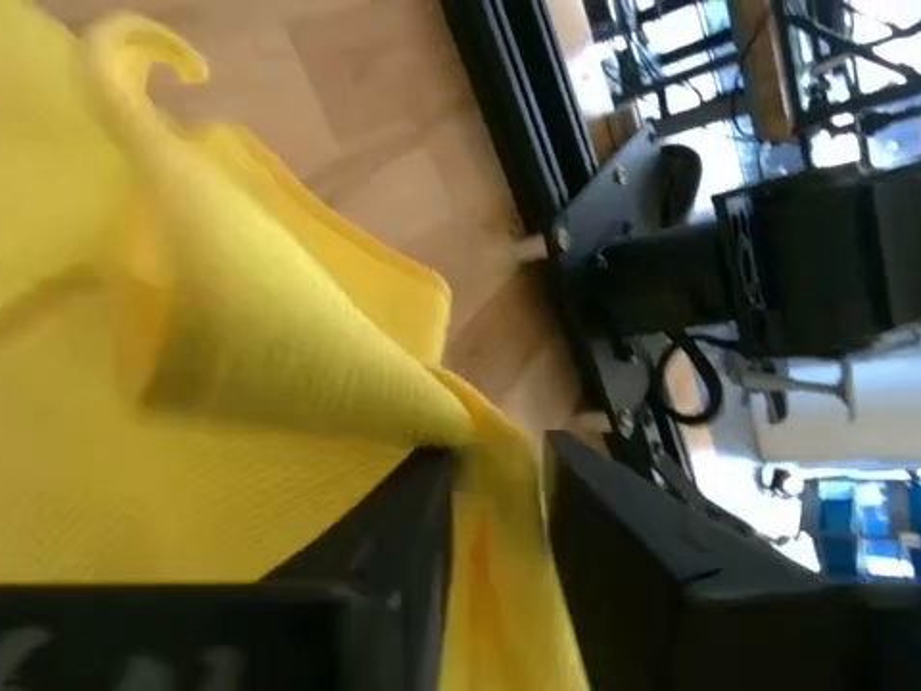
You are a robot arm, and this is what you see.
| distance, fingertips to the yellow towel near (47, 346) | 10.0 cm |
